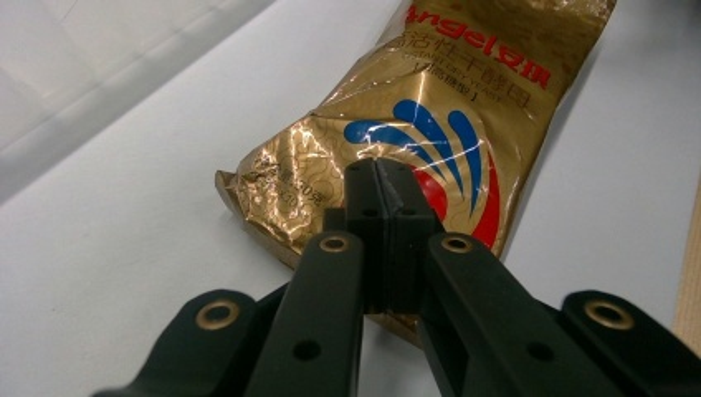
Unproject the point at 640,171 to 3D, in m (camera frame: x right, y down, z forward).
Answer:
(0.124, -0.012, 0.152)

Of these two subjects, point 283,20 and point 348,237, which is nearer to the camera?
point 348,237

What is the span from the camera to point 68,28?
0.453 feet

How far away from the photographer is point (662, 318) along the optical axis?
11.9cm

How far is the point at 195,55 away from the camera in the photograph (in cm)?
18.1

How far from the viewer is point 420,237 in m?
0.077

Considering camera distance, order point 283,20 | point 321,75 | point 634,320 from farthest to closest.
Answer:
point 283,20, point 321,75, point 634,320

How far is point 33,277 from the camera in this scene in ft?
0.390

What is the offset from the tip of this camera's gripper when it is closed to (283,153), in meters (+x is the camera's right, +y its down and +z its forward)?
(-0.031, -0.022, 0.001)

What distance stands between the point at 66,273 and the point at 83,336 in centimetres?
2.4

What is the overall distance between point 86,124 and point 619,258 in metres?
0.220

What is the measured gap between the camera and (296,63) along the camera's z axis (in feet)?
0.592

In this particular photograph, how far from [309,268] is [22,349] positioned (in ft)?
0.346

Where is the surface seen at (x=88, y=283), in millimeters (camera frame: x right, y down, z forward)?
(-87, 28, 118)

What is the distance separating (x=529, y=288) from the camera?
12.3 cm

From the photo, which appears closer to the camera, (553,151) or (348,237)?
(348,237)

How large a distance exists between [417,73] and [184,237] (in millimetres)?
100

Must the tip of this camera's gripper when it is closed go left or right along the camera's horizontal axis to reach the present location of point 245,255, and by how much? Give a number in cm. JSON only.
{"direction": "left", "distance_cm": 4.6}

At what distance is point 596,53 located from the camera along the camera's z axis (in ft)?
0.638

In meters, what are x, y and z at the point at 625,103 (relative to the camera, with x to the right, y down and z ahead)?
(0.135, -0.047, 0.174)

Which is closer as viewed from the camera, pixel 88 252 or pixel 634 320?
pixel 634 320

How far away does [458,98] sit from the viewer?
0.121 metres

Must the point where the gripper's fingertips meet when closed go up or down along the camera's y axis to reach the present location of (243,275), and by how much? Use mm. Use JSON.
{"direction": "down", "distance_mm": 19}

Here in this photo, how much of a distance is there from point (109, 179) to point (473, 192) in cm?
13.5

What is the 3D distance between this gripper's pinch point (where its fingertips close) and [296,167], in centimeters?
3.2

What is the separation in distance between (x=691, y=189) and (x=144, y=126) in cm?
23.2

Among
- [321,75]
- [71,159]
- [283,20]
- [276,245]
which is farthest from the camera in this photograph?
[283,20]
